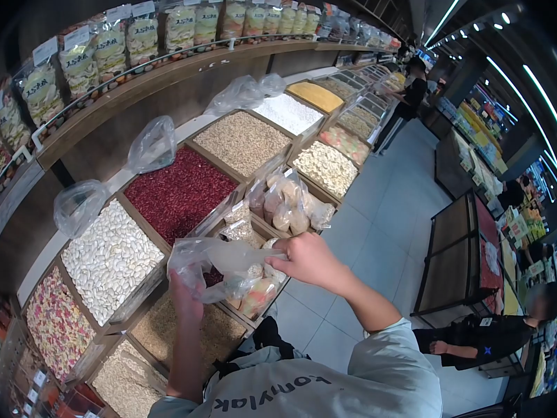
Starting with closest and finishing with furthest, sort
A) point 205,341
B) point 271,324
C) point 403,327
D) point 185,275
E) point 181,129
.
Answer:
point 403,327
point 185,275
point 205,341
point 181,129
point 271,324

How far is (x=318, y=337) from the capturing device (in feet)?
4.89

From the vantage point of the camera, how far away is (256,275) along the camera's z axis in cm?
74.5

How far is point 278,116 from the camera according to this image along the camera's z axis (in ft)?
3.29

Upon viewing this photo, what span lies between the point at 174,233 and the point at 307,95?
103.0 centimetres

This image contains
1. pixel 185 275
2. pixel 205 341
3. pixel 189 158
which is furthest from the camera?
pixel 189 158

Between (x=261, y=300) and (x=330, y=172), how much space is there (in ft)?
2.36

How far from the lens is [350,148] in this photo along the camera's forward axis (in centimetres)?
130.1

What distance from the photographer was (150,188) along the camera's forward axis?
63.0 centimetres

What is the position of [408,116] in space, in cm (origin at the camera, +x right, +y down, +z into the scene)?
(175.4, -128.8, 230.2)

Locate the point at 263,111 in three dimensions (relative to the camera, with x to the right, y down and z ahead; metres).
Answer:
(-0.072, -0.490, 0.988)

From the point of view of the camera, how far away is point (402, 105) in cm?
228.6

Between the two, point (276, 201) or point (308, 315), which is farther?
point (308, 315)

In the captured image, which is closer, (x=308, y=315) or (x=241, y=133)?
(x=241, y=133)

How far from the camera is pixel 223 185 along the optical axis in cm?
72.8

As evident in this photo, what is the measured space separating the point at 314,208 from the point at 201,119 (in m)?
0.67

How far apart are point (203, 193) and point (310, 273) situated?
0.50 m

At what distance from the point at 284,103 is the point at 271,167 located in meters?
0.48

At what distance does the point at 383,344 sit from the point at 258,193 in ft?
2.38

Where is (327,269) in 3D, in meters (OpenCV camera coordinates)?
(0.082, 0.100, 0.339)

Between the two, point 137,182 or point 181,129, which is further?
point 181,129

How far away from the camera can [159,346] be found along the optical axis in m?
0.54

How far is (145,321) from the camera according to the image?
55.9 centimetres
